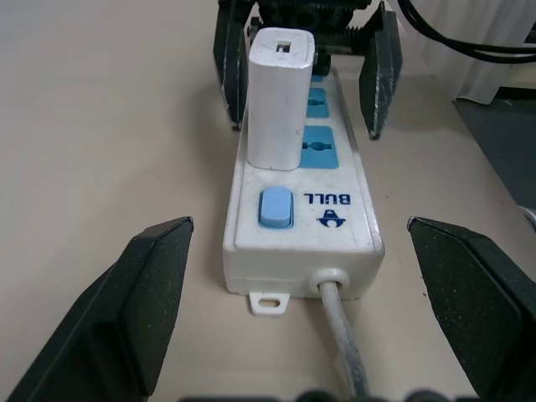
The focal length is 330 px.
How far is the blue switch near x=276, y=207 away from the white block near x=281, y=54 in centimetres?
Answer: 5.4
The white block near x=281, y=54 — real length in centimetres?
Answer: 5.5
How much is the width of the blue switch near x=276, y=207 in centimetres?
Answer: 1.2
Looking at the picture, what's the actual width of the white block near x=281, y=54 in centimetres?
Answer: 2.1
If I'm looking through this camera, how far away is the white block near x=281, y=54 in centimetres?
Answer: 11.4
